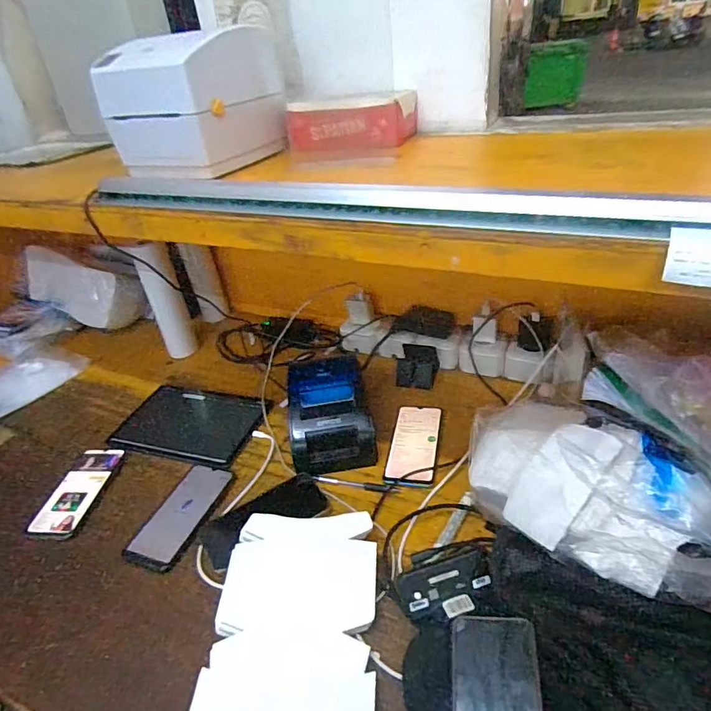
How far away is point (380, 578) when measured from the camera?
22.89 inches

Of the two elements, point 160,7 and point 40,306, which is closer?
point 40,306

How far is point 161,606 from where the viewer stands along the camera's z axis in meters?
0.591

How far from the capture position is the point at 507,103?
7.892ft

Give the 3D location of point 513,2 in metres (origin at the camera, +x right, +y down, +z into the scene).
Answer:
(0.710, -1.590, 2.195)

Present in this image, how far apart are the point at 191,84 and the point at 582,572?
0.700m

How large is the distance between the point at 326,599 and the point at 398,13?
0.812 metres

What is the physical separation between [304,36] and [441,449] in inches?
27.30

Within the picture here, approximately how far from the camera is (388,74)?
2.558 feet

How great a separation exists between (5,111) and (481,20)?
1.159 m

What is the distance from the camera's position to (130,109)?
0.631 meters

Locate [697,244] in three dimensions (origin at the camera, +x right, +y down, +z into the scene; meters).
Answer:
(0.245, -0.079, 0.349)

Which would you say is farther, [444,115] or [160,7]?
[160,7]

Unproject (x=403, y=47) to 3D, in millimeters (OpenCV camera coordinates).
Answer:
(75, -477, 754)

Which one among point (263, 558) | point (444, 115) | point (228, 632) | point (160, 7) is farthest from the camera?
point (160, 7)

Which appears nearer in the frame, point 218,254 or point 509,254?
point 509,254

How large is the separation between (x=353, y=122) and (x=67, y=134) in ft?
2.843

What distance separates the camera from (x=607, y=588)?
0.476 m

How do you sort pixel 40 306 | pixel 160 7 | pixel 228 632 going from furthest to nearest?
1. pixel 160 7
2. pixel 40 306
3. pixel 228 632

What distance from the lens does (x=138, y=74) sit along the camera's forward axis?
0.592 metres

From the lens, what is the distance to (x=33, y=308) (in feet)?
3.481

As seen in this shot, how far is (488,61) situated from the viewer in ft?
2.300

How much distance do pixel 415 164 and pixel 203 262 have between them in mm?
633
